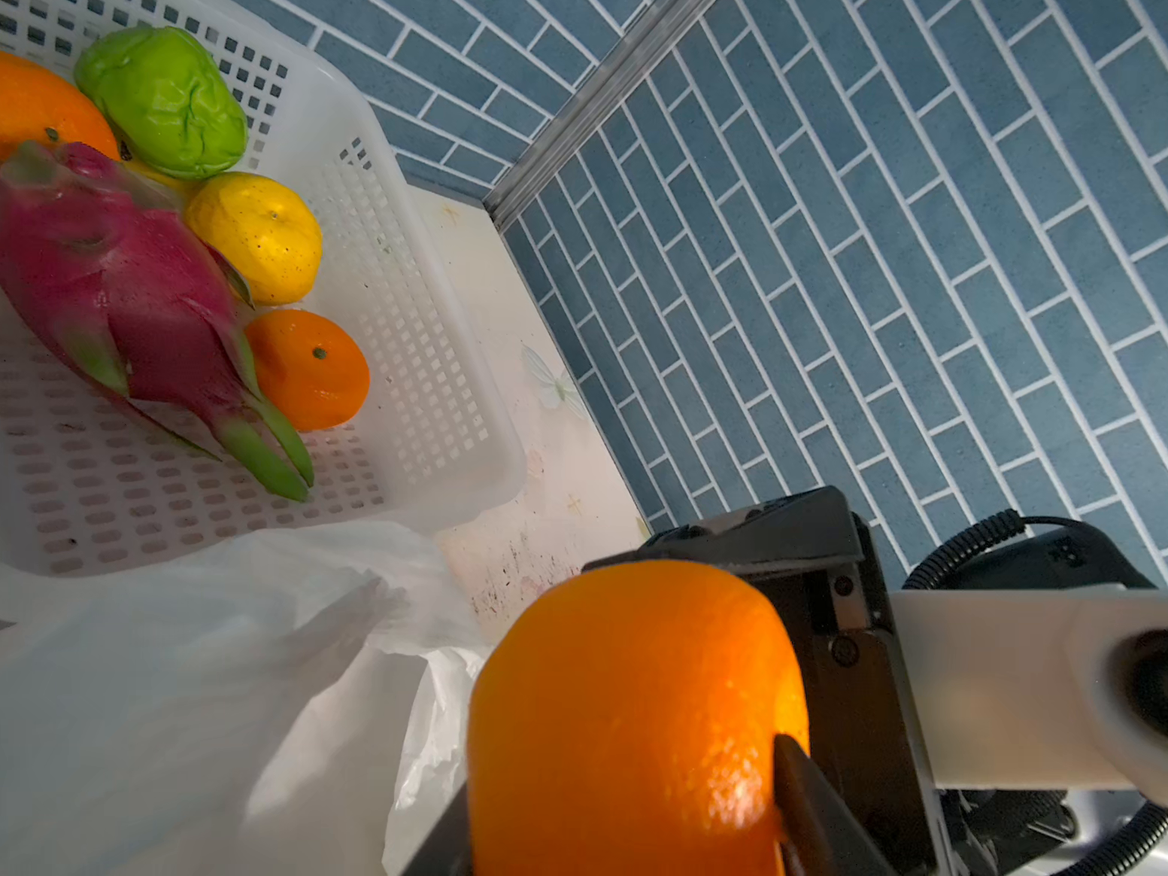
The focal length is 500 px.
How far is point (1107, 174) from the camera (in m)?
0.462
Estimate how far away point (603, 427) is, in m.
0.751
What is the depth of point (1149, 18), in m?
0.434
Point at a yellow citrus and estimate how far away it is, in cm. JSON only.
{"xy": [259, 234], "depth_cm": 31.5}
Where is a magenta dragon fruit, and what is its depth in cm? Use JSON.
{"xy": [116, 285], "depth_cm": 22.8}
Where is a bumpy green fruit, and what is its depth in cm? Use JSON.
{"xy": [162, 97], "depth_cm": 27.7}
